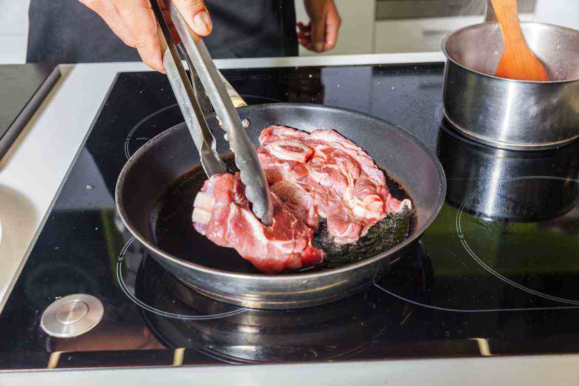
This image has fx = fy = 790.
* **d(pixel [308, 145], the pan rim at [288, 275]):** 22 centimetres
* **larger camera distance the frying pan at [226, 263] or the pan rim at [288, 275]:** the frying pan
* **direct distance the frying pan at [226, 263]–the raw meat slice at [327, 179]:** 13 centimetres
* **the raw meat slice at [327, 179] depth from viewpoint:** 75 centimetres
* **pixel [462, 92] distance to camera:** 80 centimetres
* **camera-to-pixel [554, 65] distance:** 88 centimetres
